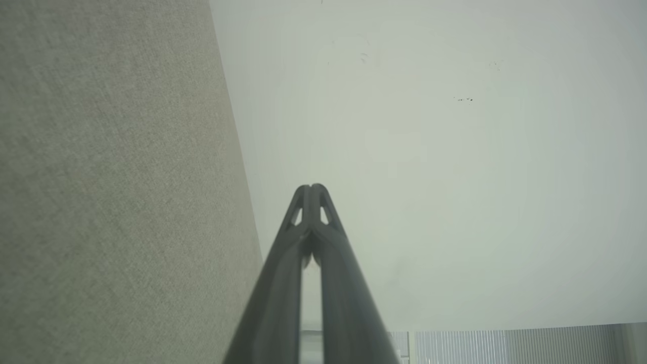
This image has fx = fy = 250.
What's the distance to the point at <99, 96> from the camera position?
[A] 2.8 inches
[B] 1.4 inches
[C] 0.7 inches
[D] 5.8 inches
[D]
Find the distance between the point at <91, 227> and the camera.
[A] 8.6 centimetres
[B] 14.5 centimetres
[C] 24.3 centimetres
[B]
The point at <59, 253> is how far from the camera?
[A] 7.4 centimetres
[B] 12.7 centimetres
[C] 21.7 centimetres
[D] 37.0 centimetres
[B]
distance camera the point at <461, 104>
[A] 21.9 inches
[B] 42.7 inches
[A]
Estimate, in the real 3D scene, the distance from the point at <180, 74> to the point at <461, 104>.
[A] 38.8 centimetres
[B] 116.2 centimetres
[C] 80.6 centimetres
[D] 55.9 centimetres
[D]
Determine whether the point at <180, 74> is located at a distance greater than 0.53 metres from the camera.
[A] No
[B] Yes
[A]
